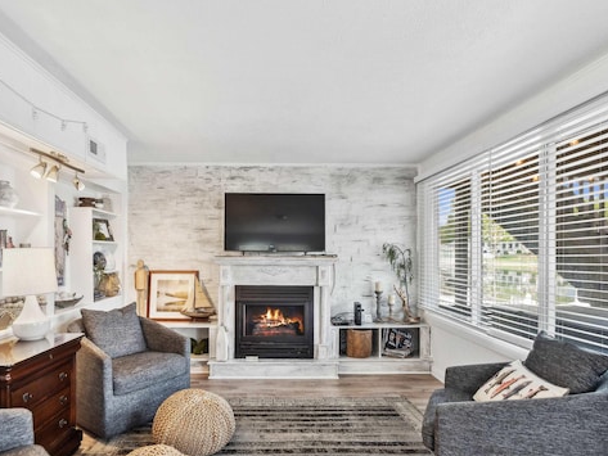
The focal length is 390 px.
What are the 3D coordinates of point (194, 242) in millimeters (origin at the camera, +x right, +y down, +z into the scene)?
(-1340, 174, 4637)

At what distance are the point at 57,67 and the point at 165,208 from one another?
2496mm

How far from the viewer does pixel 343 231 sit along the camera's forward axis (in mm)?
4817

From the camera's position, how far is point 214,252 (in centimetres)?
466

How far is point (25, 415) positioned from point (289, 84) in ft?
7.50

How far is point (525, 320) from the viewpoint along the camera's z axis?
3.01m

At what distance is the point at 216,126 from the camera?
333 centimetres

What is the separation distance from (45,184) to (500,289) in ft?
12.2

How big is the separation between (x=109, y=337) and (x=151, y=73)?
2023 millimetres

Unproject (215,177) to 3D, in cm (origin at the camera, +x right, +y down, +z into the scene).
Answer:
(-109, -61, 469)

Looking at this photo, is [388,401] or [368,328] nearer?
[388,401]

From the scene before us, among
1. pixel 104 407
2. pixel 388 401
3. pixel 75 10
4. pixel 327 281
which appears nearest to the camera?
pixel 75 10

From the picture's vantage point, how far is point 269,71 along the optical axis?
92.1 inches

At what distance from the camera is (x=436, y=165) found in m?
4.34

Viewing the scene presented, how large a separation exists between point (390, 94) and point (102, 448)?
3.10 m

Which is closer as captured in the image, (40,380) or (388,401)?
(40,380)

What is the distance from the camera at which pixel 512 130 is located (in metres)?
3.08

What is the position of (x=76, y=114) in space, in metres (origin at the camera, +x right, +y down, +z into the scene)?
(-1.65, -0.82, 2.72)

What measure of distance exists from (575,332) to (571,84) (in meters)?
1.52

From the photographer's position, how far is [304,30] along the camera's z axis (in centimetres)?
193

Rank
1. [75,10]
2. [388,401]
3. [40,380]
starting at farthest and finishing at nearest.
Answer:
1. [388,401]
2. [40,380]
3. [75,10]

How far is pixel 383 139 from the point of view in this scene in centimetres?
384
